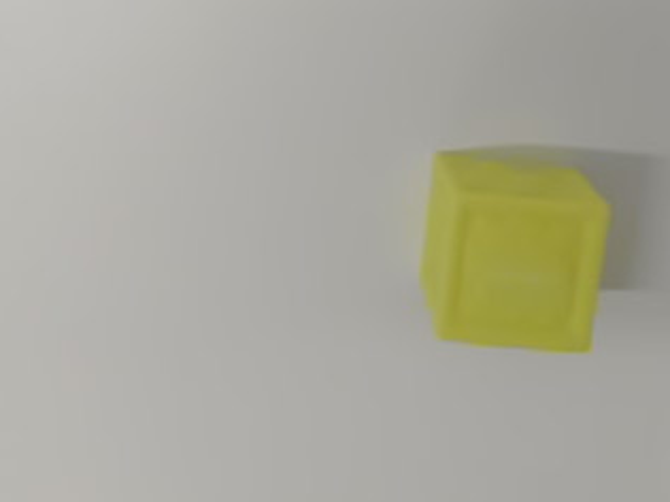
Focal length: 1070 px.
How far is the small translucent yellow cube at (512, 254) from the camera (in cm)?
39.9
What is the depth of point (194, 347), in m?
0.438
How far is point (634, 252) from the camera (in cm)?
42.4
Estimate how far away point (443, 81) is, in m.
0.410
